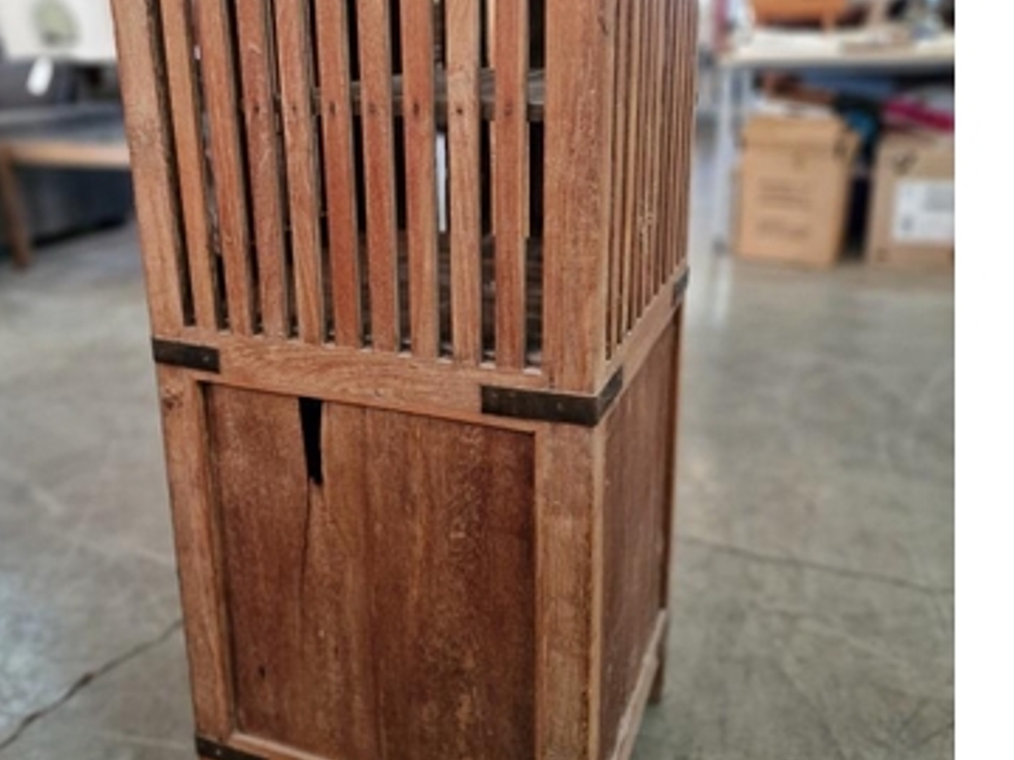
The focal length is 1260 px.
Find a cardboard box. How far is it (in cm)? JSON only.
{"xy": [795, 187], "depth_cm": 386.0}
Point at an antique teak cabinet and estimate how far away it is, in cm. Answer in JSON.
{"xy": [415, 237], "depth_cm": 110.2}
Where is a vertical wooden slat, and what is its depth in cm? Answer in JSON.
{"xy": [581, 60], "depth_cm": 99.3}
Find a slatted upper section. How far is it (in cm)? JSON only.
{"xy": [407, 49], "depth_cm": 105.8}
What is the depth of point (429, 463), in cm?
115.8
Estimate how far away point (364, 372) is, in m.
1.150
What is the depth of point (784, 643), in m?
1.742
